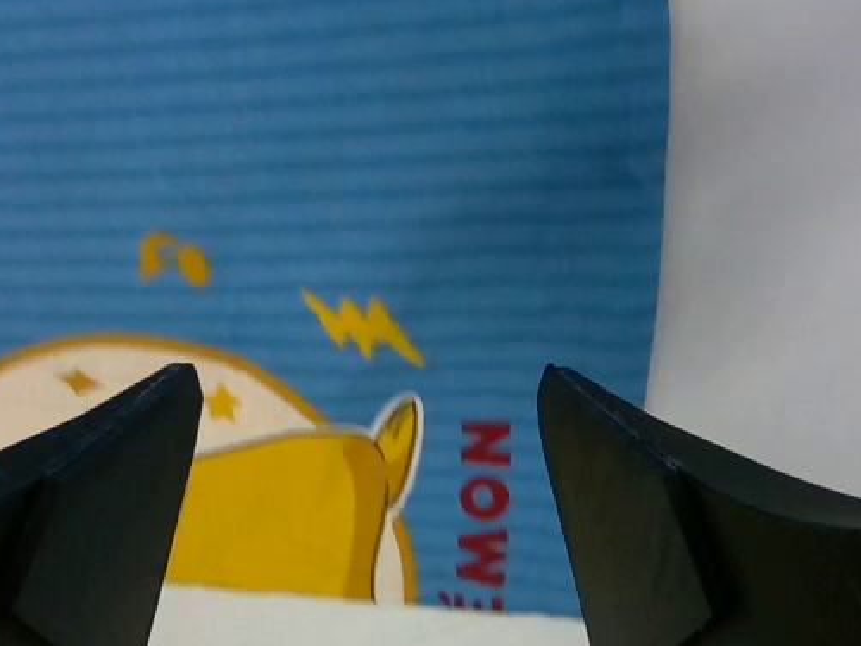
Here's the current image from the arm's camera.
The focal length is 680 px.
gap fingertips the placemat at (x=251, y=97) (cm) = 14
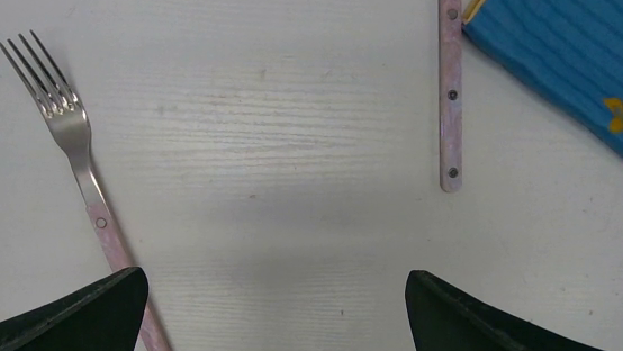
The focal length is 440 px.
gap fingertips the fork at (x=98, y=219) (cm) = 16
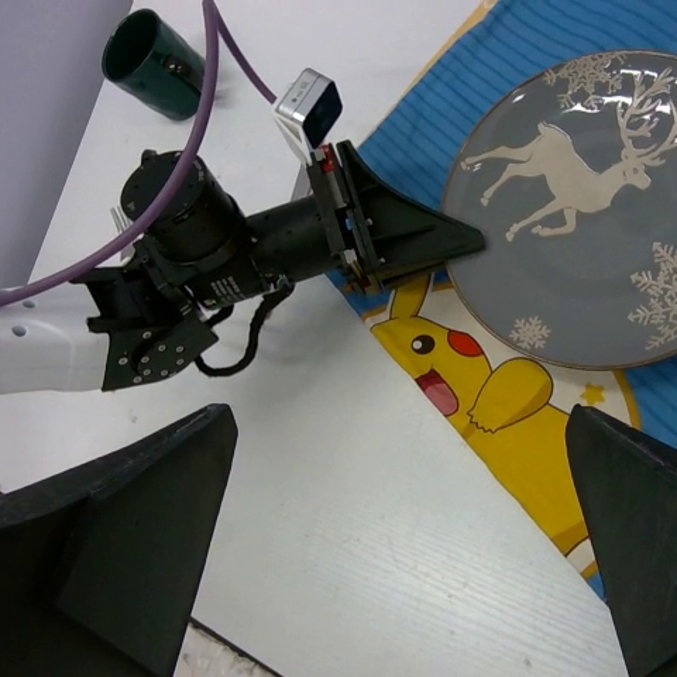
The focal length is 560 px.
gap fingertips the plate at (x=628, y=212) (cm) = 28
